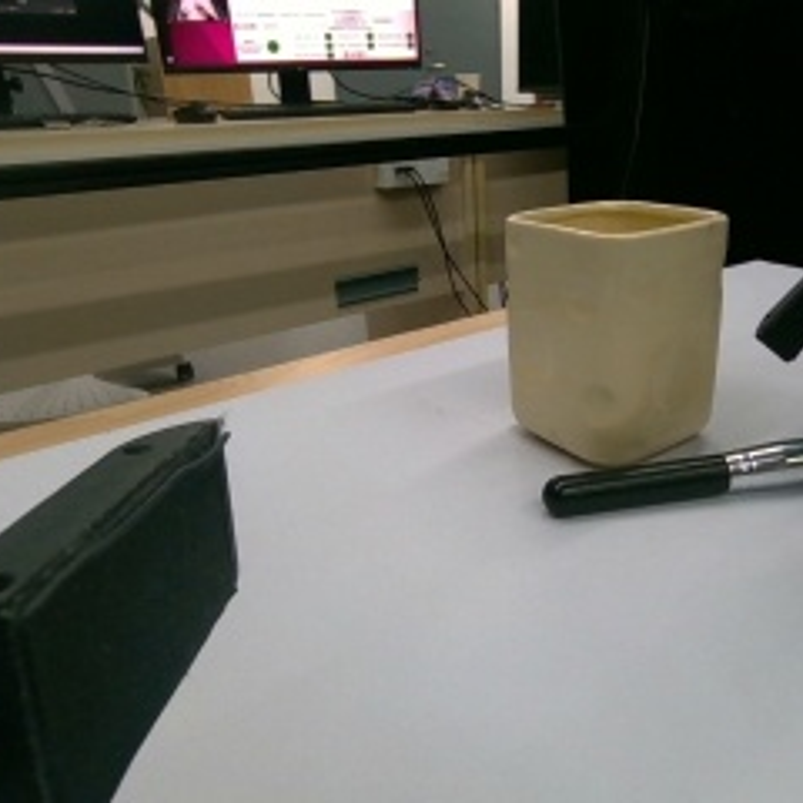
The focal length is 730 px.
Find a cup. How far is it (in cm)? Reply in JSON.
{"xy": [613, 329], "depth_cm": 30.4}
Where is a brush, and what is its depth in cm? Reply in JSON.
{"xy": [677, 483], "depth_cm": 30.4}
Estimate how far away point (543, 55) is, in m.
2.465
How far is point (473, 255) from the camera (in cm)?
177.6
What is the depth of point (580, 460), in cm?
34.5
